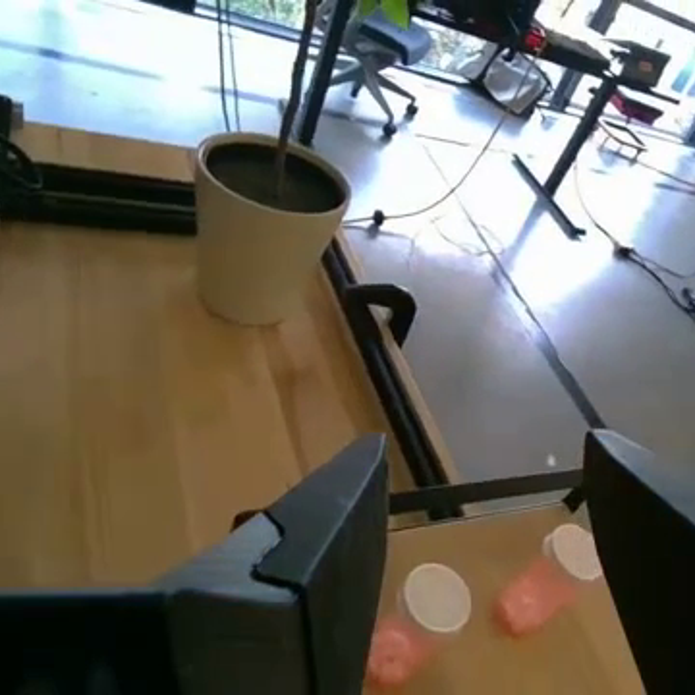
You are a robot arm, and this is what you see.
> If the pink bottle at pixel [547, 585] tows the white cap at pixel [435, 595] behind it, which way is the pair heading in the image, right or left?
A: right
B: left
A
> After rotating the image a quarter turn to the right, would the white cap at pixel [435, 595] sit above or below the pink bottle at pixel [547, 585]?
A: below
B: above
B
